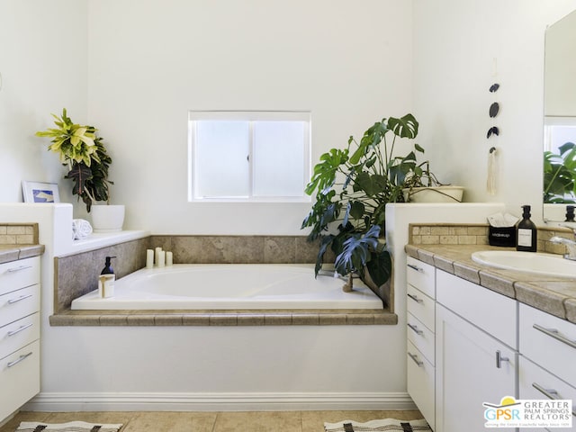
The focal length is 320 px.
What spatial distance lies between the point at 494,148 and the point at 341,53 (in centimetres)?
146

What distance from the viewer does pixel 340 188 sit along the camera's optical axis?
2.64 m

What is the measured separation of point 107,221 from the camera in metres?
2.40

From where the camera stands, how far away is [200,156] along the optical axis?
8.96ft

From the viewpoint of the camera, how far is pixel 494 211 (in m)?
1.65

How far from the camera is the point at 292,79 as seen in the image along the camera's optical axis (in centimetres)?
259

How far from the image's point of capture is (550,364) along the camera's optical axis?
2.43 ft

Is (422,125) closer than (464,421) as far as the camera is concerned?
No

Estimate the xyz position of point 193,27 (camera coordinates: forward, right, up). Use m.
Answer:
(2.58, -0.76, 1.53)

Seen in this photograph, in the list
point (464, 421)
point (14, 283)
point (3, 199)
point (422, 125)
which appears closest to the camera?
point (464, 421)

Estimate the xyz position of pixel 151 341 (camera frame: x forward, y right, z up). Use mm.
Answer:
(1593, -683, -629)

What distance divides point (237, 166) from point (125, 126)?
3.13ft

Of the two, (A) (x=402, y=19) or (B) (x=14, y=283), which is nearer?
(B) (x=14, y=283)

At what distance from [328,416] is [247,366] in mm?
465

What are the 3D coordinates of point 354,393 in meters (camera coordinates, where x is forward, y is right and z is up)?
(1.63, 0.34, -0.91)

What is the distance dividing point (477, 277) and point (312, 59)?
2.19m

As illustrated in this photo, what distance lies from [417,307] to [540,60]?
1.27 metres

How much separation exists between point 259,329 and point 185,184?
1.49 metres

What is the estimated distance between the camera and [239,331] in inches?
62.9

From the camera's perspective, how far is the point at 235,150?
2.71 meters

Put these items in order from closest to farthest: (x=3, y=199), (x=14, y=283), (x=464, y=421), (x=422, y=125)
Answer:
(x=464, y=421) → (x=14, y=283) → (x=3, y=199) → (x=422, y=125)

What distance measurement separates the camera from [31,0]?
2.05 m
